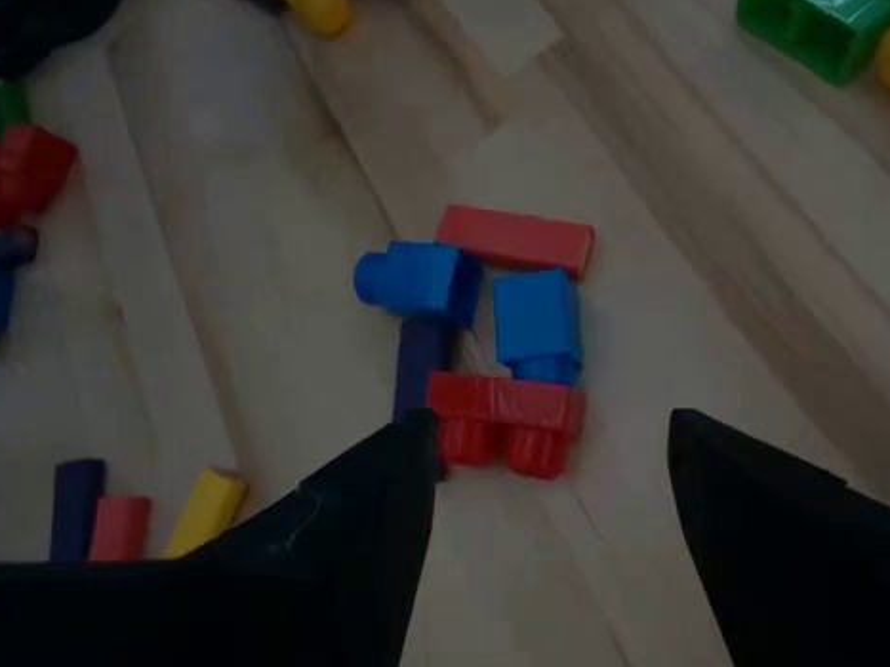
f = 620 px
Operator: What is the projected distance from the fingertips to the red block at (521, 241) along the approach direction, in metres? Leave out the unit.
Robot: 0.196
